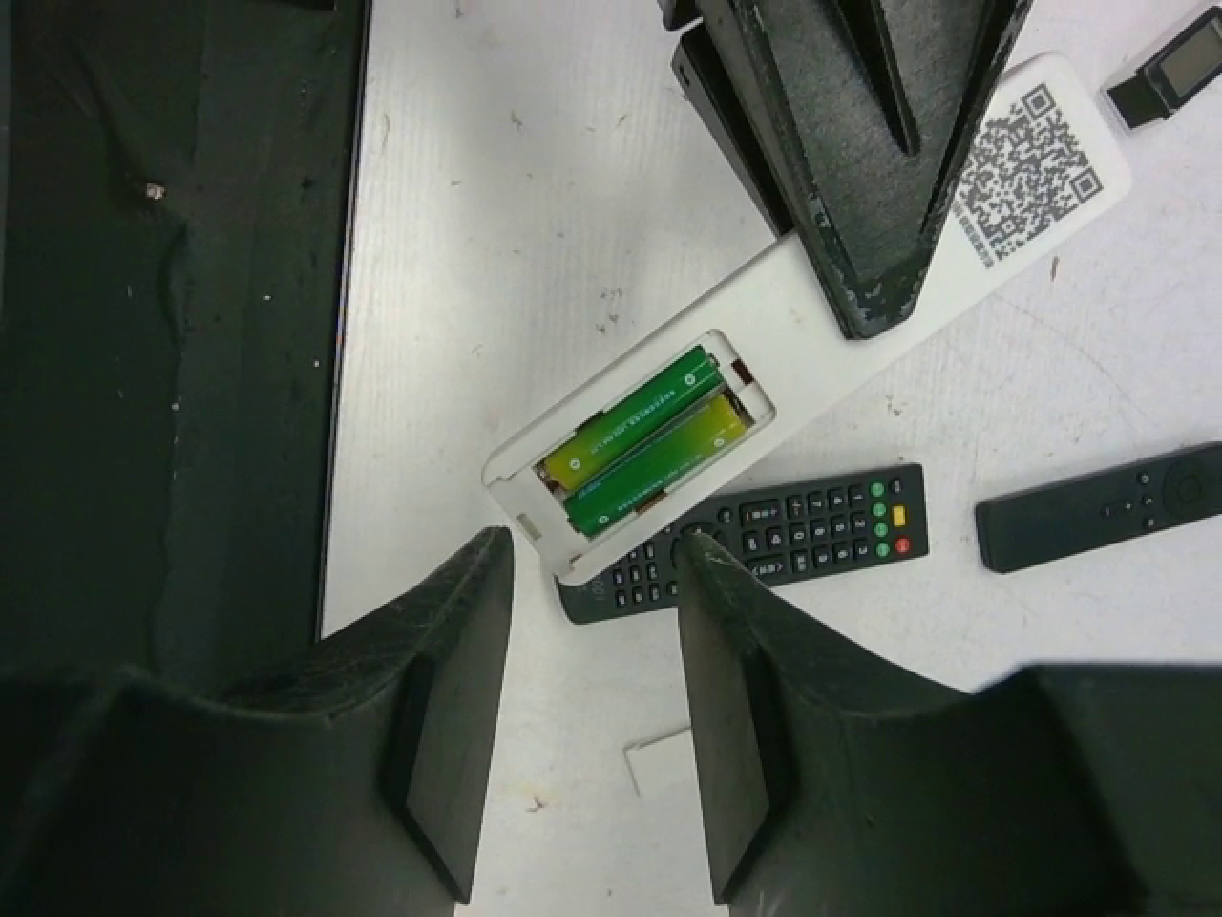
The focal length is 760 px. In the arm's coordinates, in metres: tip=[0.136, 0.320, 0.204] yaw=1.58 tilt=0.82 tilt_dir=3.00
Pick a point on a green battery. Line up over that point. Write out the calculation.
Green battery: pixel (621, 428)
Going straight down, the gripper lands at: (581, 537)
Gap right in the picture ≈ 0.008 m
Gap up in the picture ≈ 0.024 m
Picture right, in the arm's axes = (cos(yaw), sin(yaw)) = (cos(1.58), sin(1.58)) = (-0.009, 1.000)
Picture up, in the arm's axes = (-sin(yaw), cos(yaw)) = (-1.000, -0.009)
Move = gap right × picture right + gap up × picture up = 0.008 × (-0.009, 1.000) + 0.024 × (-1.000, -0.009) = (-0.024, 0.008) m
New position = tip + move = (0.136, 0.320) + (-0.024, 0.008) = (0.112, 0.328) m
Length of the move = √((-0.024)² + 0.008²) = 0.025 m
Already lined up (within 0.02 m)? 0.025 ≥ 0.02, so no
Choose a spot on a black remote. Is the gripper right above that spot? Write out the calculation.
Black remote: pixel (1058, 520)
Going straight down, the gripper lands at: (581, 537)
Gap right in the picture ≈ 0.271 m
Gap up in the picture ≈ -0.027 m, ignoring height (the point only appears above the landing spot because of the viewpoint)
Picture right, in the arm's axes = (cos(yaw), sin(yaw)) = (cos(1.58), sin(1.58)) = (-0.009, 1.000)
Picture up, in the arm's axes = (-sin(yaw), cos(yaw)) = (-1.000, -0.009)
Move = gap right × picture right + gap up × picture up = 0.271 × (-0.009, 1.000) + (-0.027) × (-1.000, -0.009) = (0.025, 0.271) m
New position = tip + move = (0.136, 0.320) + (0.025, 0.271) = (0.161, 0.591) m
Length of the move = √(0.025² + 0.271²) = 0.272 m
Lined up (within 0.02 m)? 0.272 ≥ 0.02, so no
